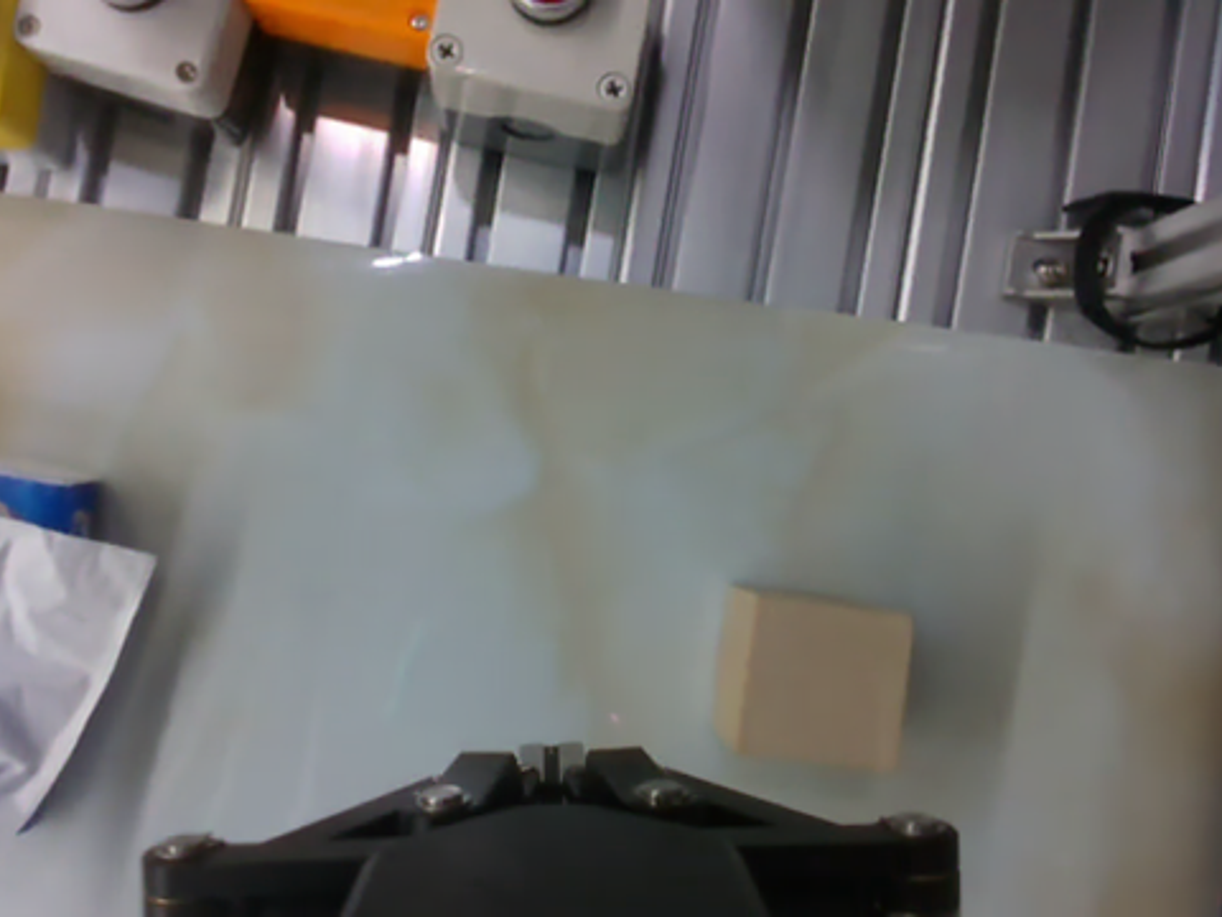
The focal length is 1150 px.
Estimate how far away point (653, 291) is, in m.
0.486
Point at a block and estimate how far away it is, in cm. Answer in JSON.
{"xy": [810, 650], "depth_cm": 42.3}
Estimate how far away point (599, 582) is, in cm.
47.9
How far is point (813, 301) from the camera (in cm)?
49.1
